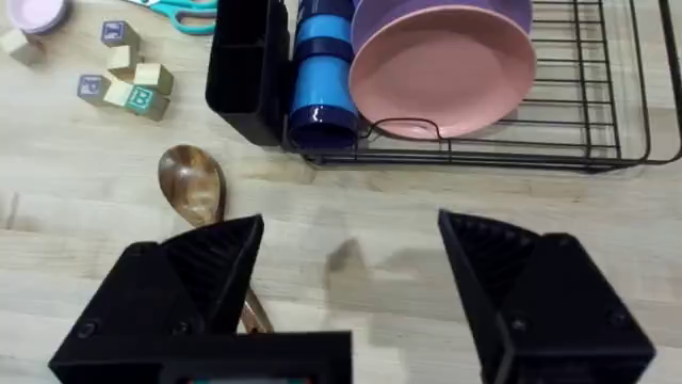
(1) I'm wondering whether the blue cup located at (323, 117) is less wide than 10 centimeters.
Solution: yes
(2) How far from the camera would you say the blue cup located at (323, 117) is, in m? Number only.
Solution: 0.390
